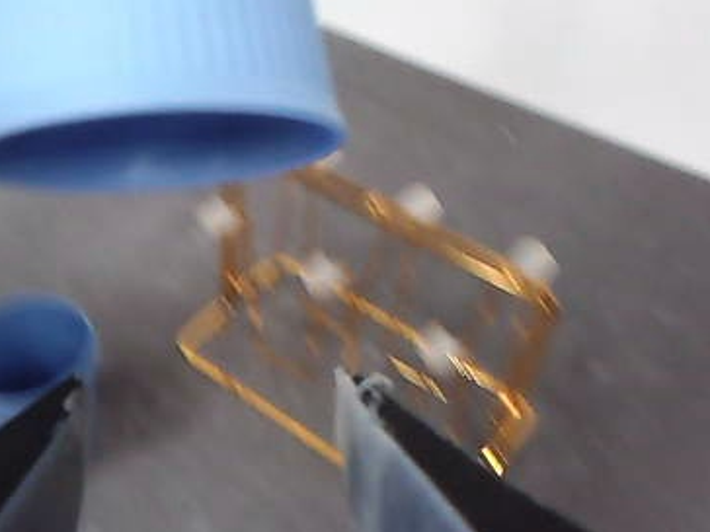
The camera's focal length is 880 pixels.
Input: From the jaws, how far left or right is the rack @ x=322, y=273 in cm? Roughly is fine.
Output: Right: 6 cm
